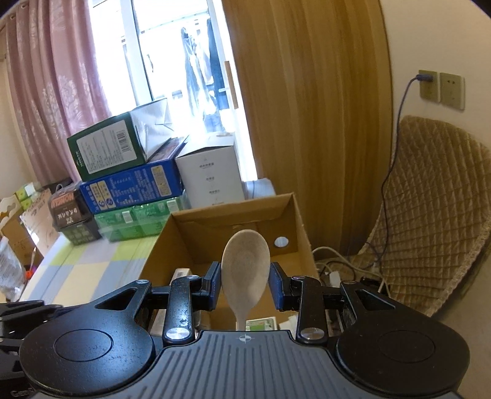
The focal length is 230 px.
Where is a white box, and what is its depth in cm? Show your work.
Pixel: (207, 161)
Edges: (180, 175), (237, 164)
Apparent size = sqrt((237 - 180)**2 + (175 - 164)**2) = 58 px
Actual size ~ 12.6 cm
Distance = focal length * actual size / apparent size = 230 * 12.6 / 58 = 50.0 cm
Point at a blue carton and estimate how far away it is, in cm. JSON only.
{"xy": [156, 180], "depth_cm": 47.0}
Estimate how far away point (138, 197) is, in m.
0.492
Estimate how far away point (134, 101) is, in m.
1.360
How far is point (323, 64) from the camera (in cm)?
51.6
